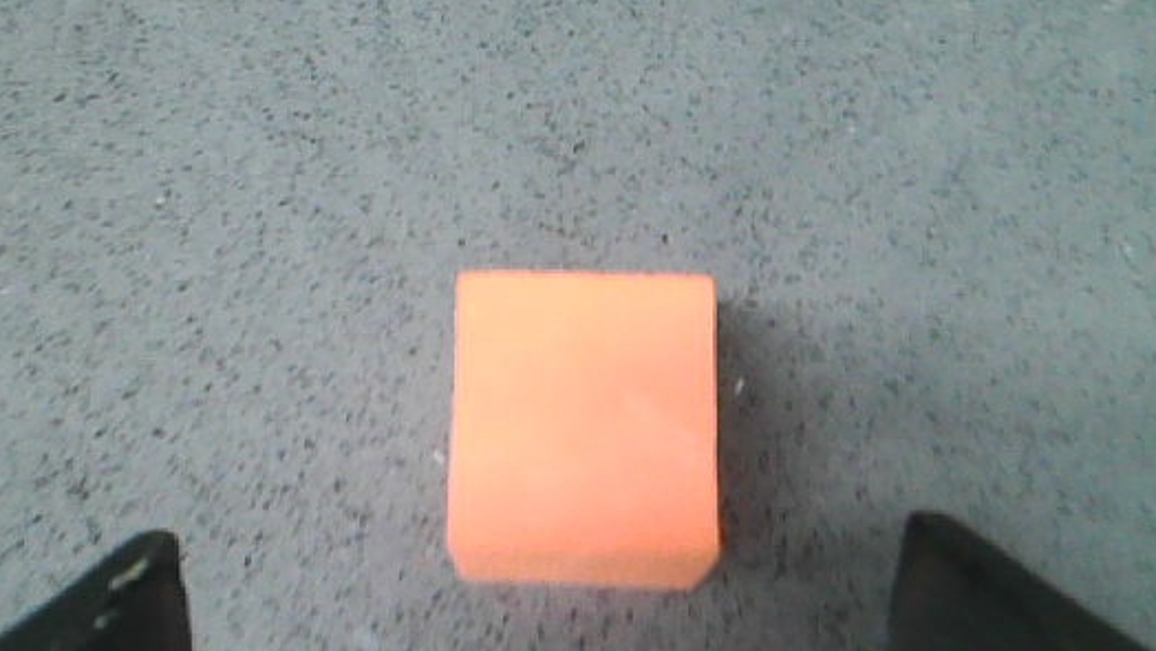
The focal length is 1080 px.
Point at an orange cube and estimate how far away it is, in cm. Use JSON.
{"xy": [581, 482], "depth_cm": 23.1}
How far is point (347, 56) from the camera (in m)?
0.34
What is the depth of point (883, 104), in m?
0.34
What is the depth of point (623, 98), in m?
0.34
